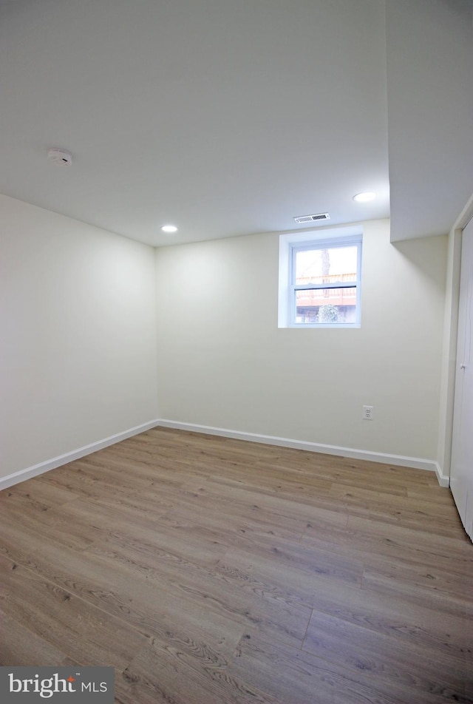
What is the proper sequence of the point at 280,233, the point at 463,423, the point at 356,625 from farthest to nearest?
the point at 280,233 > the point at 463,423 > the point at 356,625

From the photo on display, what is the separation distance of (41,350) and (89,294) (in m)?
0.78

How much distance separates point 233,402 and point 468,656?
2.83m

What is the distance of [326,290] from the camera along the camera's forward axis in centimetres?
351

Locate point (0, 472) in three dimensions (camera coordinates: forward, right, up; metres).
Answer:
(2.60, -1.99, -1.02)

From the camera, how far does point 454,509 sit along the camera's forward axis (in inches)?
91.4

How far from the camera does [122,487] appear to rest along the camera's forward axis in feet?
8.73

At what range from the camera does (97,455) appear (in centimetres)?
334

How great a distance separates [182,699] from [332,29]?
8.17 feet

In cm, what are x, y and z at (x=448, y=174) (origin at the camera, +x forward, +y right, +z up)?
(171, 118, 99)

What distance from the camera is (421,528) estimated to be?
2096mm

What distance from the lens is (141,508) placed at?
235cm

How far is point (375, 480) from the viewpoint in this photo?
2.77 metres

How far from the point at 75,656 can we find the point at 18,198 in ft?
10.3

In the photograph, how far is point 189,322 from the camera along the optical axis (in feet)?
13.3

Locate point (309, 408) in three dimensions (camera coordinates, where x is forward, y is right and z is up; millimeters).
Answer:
(3445, 814, -632)

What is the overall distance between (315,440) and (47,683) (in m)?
2.78

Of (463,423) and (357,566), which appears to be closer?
(357,566)

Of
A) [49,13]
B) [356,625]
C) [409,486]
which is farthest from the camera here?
[409,486]

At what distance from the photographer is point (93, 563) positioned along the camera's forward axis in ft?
5.88

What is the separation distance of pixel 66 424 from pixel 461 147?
369cm

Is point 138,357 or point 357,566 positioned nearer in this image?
point 357,566

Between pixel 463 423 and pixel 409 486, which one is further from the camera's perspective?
pixel 409 486
